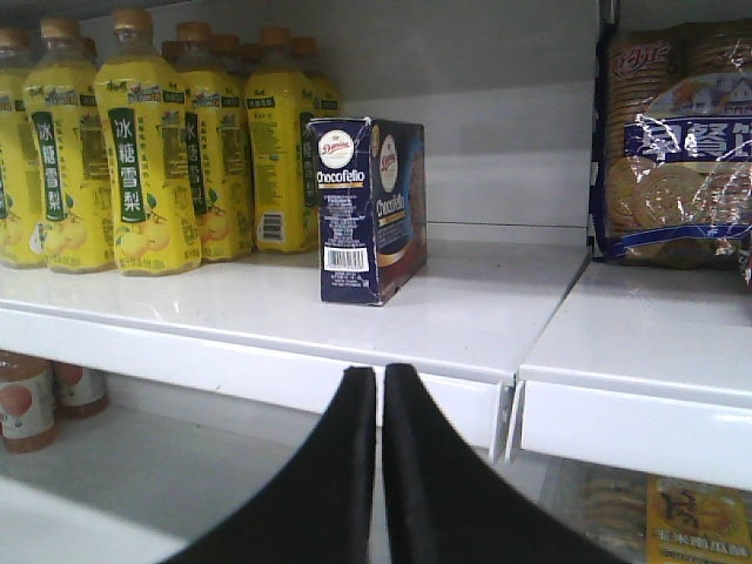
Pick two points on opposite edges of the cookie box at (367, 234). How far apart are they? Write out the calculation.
Real size ≈ 11.8 cm
Edge pixels: (363, 117), (370, 304)
Apparent size = √((370 − 363)² + (304 − 117)²) = 187 px
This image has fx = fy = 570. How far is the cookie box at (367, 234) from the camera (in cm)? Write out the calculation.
Distance = focal length × real size / apparent size = 570 × 11.8 / 187 = 36.0 cm
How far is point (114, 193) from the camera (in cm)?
48.1
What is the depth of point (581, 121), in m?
0.546
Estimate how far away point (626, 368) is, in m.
0.246
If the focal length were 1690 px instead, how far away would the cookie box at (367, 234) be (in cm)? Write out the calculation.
Distance = focal length × real size / apparent size = 1690 × 11.8 / 187 = 106.6 cm
